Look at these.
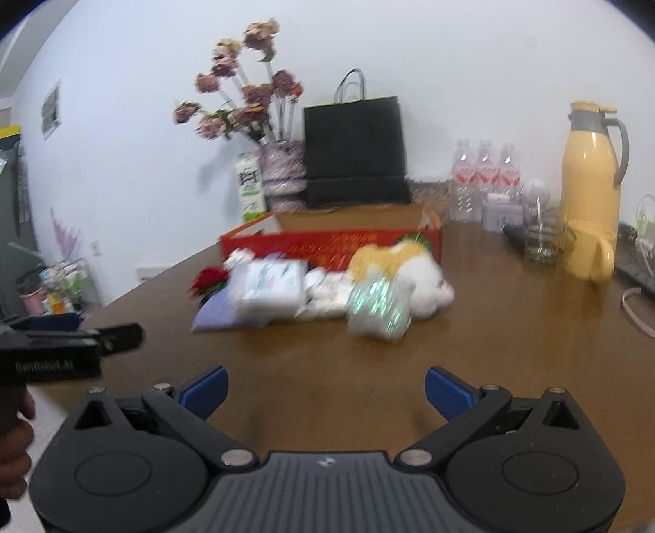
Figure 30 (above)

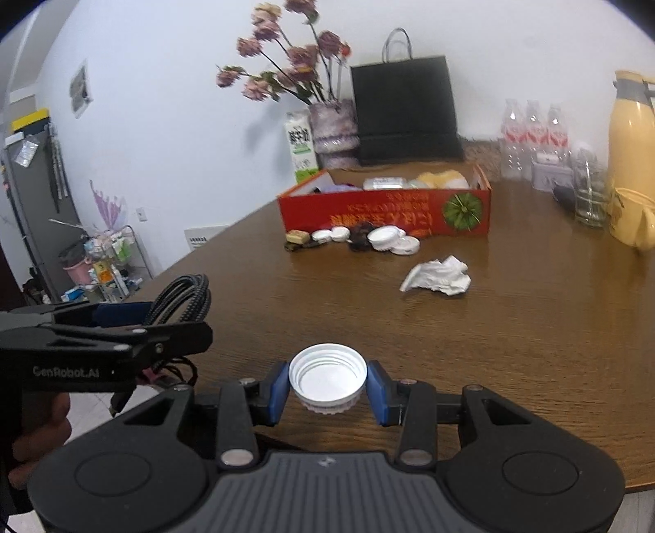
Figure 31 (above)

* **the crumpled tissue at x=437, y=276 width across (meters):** 0.032
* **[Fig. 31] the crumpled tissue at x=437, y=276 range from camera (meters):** 0.290
